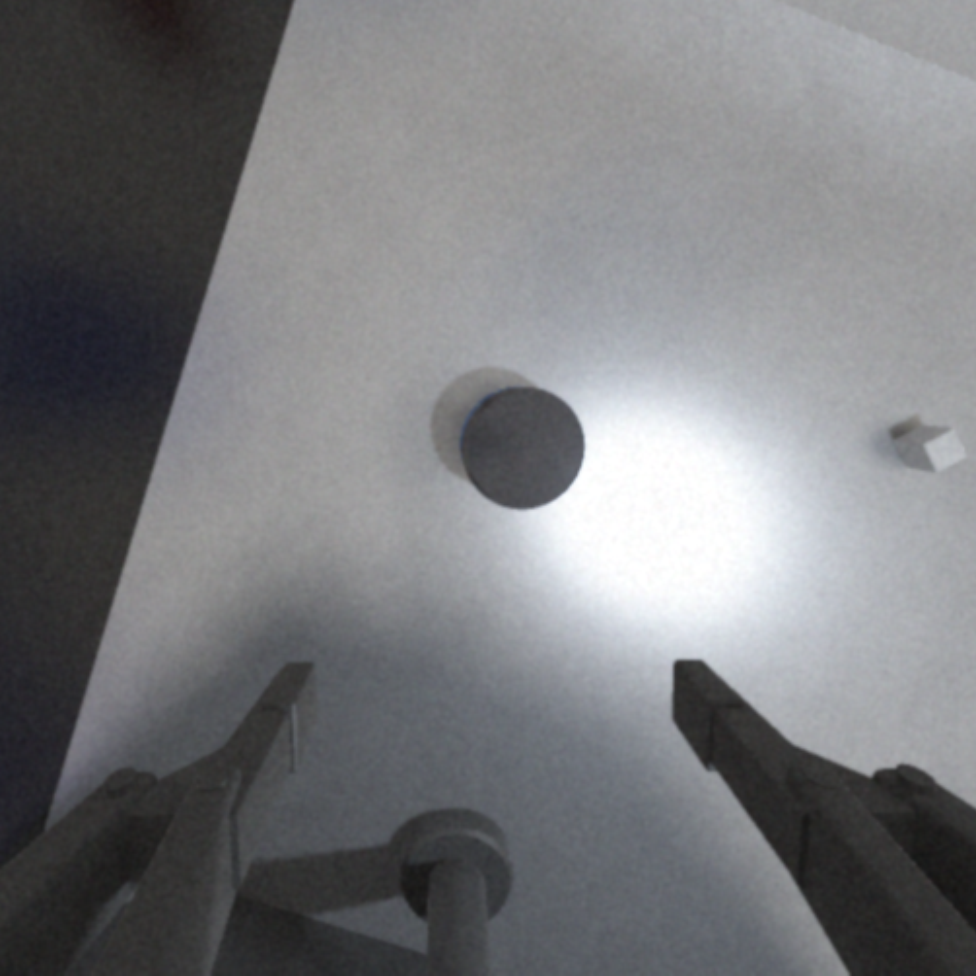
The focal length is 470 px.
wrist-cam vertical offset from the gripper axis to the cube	up by 3.1 centimeters
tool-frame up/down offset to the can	up by 3.2 centimeters
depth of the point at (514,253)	33.6 centimeters
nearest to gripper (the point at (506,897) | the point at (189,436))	the point at (189,436)
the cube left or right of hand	right
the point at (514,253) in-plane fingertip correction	right by 3.6 centimeters; up by 16.8 centimeters
